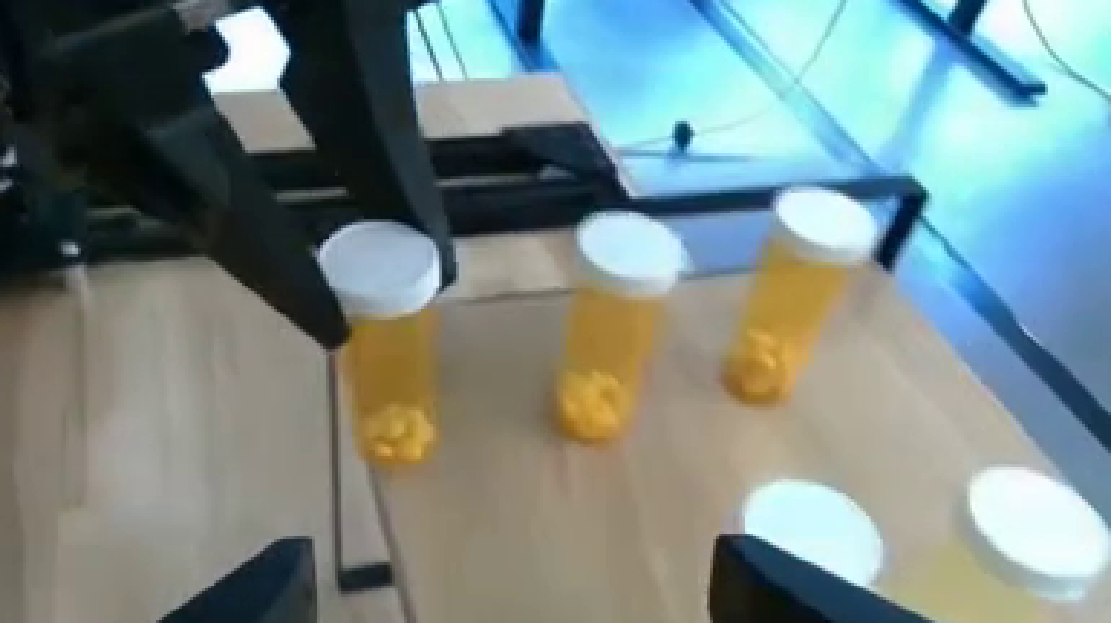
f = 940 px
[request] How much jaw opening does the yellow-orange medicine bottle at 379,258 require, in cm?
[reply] Around 2.3 centimeters across.
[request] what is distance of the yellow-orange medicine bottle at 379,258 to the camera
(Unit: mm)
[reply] About 223 millimeters.
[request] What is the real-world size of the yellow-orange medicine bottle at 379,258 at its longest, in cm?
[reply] It's 6.6 centimeters long.
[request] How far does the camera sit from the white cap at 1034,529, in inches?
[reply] Maybe 7.0 inches.
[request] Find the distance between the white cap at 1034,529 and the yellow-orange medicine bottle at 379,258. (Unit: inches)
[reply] Around 5.8 inches.
